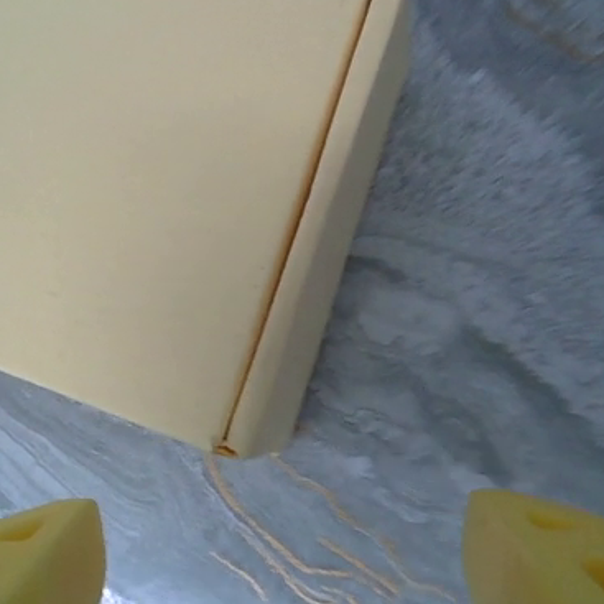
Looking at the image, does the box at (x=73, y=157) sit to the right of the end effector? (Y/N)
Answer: N.
